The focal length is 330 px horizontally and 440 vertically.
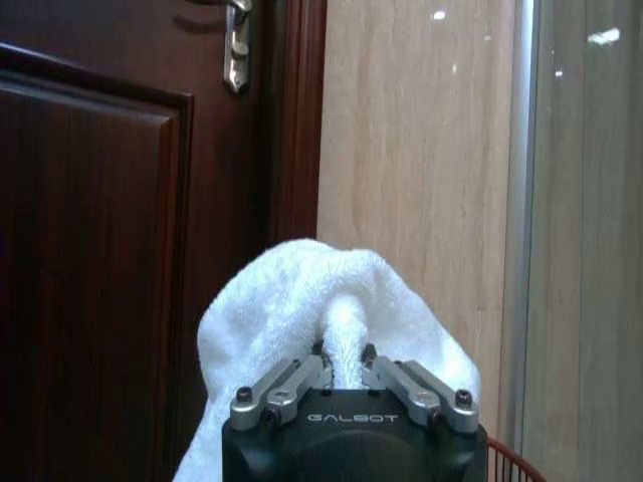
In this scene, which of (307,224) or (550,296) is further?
(550,296)

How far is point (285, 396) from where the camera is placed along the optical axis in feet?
0.470

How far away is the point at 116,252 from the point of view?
0.528m

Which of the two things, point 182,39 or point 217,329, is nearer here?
point 217,329

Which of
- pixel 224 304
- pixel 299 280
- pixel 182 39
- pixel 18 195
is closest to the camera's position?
pixel 299 280

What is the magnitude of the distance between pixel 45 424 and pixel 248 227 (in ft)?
1.246

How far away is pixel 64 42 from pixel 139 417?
1.492 feet

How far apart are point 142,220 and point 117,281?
0.084 metres

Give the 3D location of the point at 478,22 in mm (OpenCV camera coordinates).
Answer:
(339, -370, 737)

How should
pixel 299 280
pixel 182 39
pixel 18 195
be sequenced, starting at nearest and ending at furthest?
pixel 299 280
pixel 18 195
pixel 182 39

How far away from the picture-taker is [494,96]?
762mm

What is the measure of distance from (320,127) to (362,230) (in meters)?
0.157

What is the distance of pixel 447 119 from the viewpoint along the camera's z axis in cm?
69.3

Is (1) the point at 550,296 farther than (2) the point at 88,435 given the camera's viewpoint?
Yes

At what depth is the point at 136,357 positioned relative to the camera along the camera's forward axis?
54.4 cm

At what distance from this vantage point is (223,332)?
0.255 meters

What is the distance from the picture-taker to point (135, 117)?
53.5 centimetres

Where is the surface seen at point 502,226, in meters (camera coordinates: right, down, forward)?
(0.414, -0.028, 0.774)

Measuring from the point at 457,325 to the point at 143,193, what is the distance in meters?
0.637

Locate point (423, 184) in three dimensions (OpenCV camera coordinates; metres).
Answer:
(0.194, -0.088, 0.664)

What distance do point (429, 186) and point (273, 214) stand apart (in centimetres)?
33.1

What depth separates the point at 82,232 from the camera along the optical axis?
50.9 centimetres

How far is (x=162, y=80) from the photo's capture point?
0.549 meters
